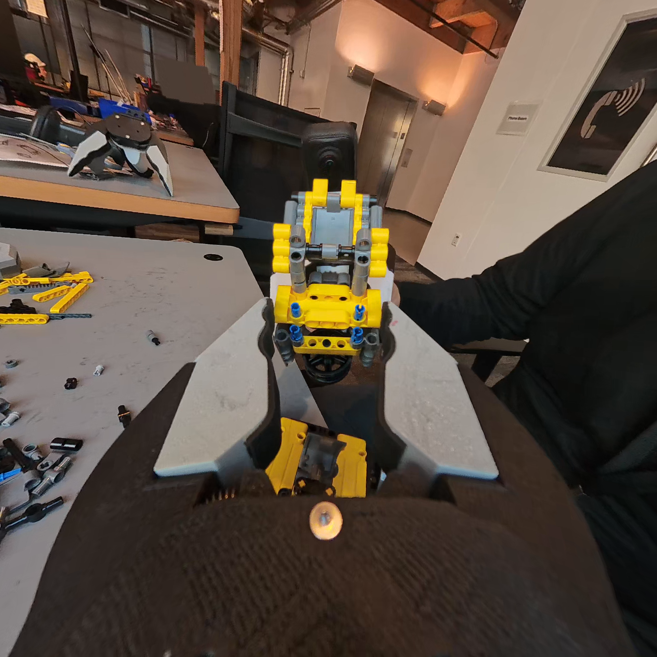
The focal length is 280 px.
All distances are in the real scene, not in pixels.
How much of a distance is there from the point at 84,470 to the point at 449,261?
3379 millimetres

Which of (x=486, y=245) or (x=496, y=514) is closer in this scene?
(x=496, y=514)

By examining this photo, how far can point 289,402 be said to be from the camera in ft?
0.930

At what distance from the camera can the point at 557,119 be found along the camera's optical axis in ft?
7.073

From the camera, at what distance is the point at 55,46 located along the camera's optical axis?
15.547 ft

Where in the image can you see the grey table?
(160, 284)

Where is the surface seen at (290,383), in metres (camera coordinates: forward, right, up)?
(0.308, -0.042, -0.061)

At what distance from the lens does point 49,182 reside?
0.451 metres

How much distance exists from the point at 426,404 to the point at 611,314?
1.137 feet

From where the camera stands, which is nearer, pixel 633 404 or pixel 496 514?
pixel 496 514

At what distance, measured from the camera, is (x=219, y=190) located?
0.698m

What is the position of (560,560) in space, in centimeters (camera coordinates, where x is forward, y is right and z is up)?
(4.8, 4.1, -4.1)

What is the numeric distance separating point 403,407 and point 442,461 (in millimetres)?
16

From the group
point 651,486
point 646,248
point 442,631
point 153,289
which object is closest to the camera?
point 442,631

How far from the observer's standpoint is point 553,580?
0.046 meters

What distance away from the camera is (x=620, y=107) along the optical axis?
1.854 metres

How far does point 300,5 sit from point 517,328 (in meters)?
7.383

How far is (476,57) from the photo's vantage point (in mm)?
4321
